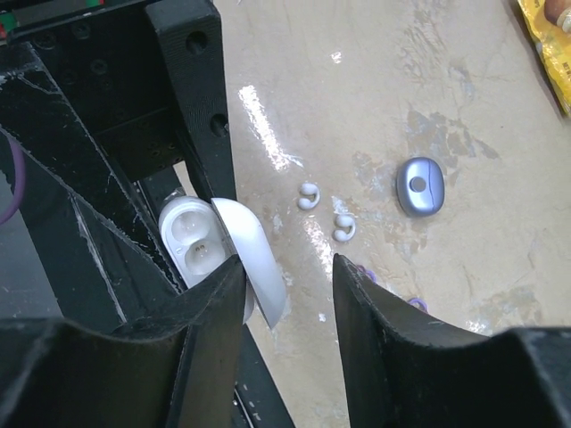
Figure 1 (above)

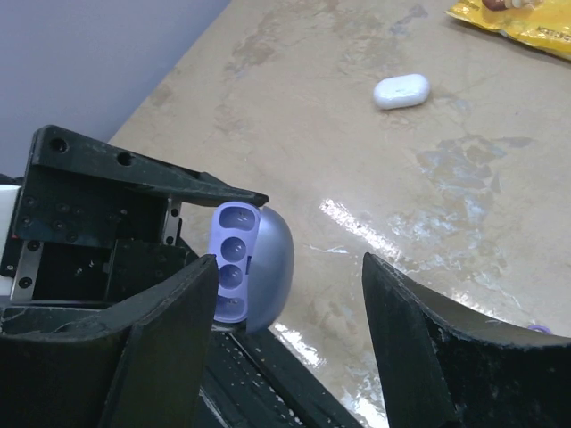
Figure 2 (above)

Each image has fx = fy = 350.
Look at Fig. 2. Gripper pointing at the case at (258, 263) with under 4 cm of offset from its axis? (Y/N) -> Y
